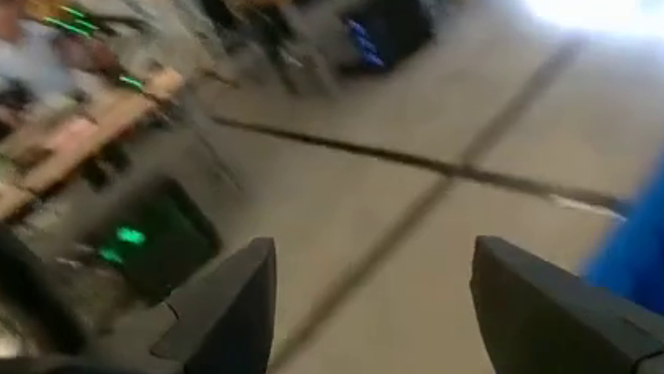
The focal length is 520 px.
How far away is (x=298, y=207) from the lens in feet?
8.767

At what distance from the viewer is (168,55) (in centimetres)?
451.5

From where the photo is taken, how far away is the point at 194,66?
4.619 m

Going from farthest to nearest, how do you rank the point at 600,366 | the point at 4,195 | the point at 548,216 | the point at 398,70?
the point at 398,70, the point at 4,195, the point at 548,216, the point at 600,366

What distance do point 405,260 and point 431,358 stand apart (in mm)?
457

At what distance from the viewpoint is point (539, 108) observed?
2304mm

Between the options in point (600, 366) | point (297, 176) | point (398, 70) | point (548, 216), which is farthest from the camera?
point (398, 70)

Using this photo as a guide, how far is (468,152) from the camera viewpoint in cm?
231.5

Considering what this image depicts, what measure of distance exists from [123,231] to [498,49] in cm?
222.8

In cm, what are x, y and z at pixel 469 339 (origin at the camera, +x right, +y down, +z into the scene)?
(41.0, 45.2, 156.8)

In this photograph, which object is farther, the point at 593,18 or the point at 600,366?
the point at 593,18

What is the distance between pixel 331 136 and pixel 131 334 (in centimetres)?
306.3

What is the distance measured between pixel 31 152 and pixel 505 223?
2.123 meters

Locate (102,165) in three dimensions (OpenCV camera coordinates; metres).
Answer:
(-1.171, -0.112, 2.644)

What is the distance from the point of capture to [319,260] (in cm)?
222.8

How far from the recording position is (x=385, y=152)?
104.87 inches

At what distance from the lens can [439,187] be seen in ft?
7.280

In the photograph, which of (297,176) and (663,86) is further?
(297,176)

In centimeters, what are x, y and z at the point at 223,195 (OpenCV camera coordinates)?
(-66.8, 5.2, 320.9)

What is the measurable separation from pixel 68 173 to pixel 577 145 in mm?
2275

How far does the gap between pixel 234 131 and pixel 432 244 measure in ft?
8.031

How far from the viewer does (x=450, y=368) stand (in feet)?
5.002

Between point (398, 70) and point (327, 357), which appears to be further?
point (398, 70)
